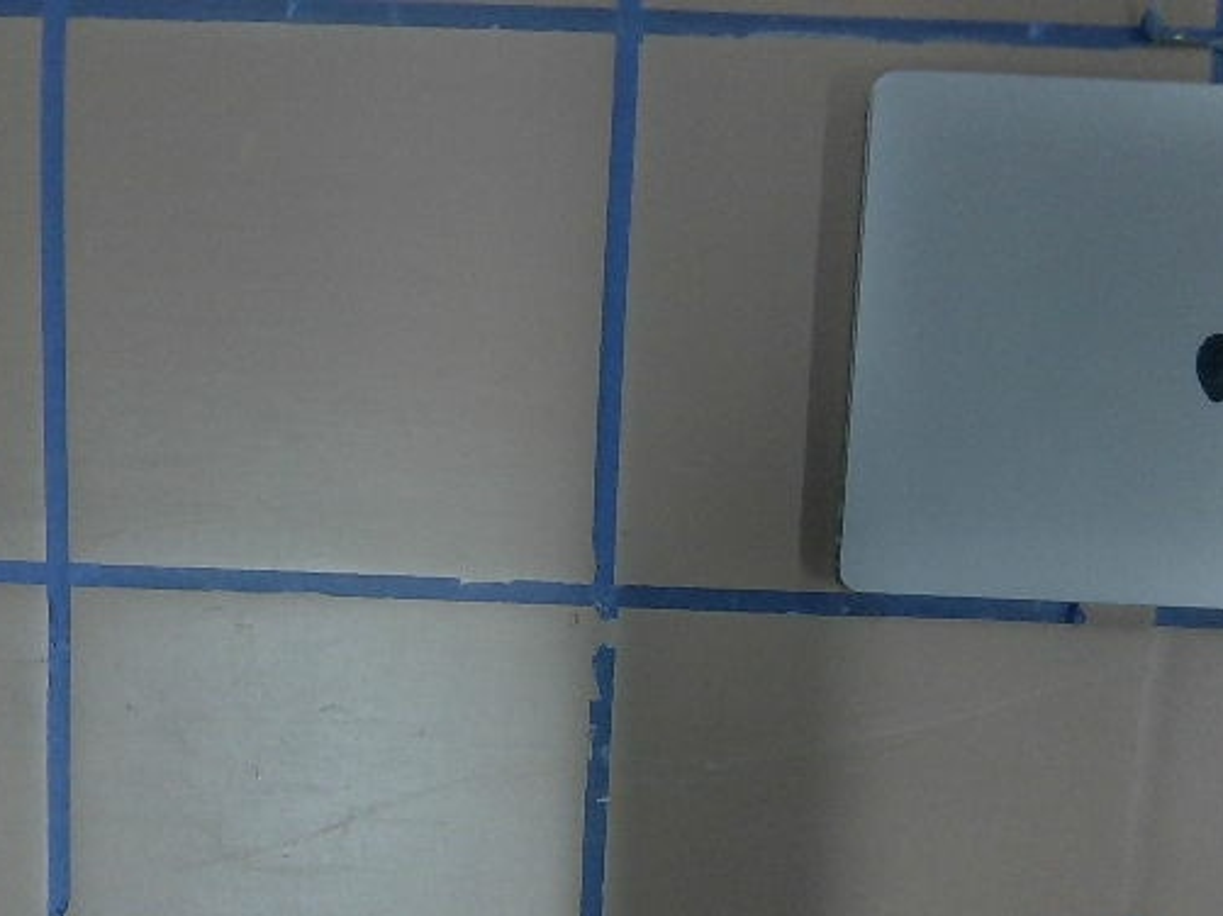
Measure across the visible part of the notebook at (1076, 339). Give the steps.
True size ≈ 21.0 cm
Endpoints: (1065, 601), (1087, 82)
Size in the image = √((1087 − 1065)² + (601 − 82)²) = 519 px
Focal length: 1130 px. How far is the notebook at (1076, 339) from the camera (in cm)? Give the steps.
Depth = focal length × true size / size in the image = 1130 × 21.0 / 519 = 45.7 cm
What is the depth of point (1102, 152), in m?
0.45
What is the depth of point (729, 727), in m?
0.49
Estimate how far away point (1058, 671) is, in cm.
48.7
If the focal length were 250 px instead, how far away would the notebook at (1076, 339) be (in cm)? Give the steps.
Depth = focal length × true size / size in the image = 250 × 21.0 / 519 = 10.1 cm
